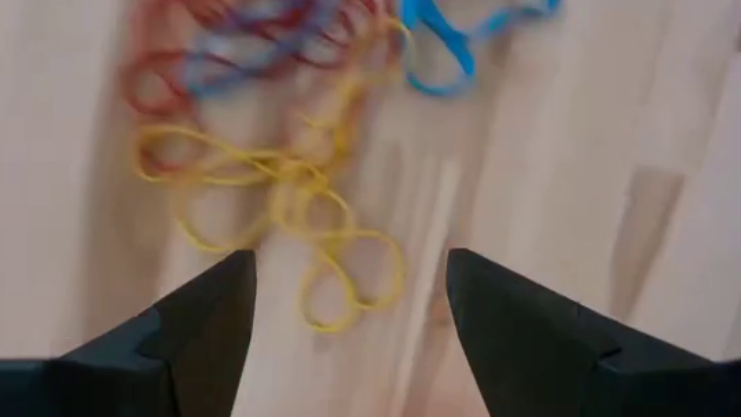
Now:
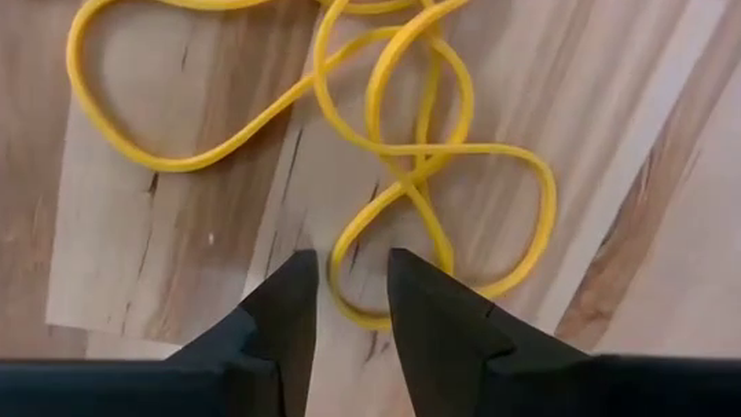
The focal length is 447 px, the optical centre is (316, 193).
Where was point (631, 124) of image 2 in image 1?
[416, 227]
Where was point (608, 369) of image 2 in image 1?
on the gripper
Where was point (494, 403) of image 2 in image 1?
on the gripper
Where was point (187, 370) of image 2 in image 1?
on the gripper
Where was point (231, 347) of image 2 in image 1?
on the gripper
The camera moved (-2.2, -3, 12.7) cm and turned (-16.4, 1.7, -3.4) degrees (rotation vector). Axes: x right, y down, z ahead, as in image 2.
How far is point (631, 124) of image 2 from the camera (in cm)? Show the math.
Match in image 1: (416, 227)
Lens distortion: small
Without the rotation = (416, 227) rotated by (16.4, -1.7, 3.4) degrees = (405, 103)
Disparity in x = 405 - 631 = -226 px
Pixels from centre = 405 - 316 = 89 px
Depth = (focal length * move right - pixels from centre * move ahead) / disparity = (447 * (-2.2) - 89 * 12.7) / (-226) = (-983.4 - 1130.3) / (-226) = -2113.7 / (-226) = 9.4 cm
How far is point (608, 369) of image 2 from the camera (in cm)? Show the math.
Match in image 1: it moves with the camera, so can't triangulate
Estimated depth ~ 3.8 cm
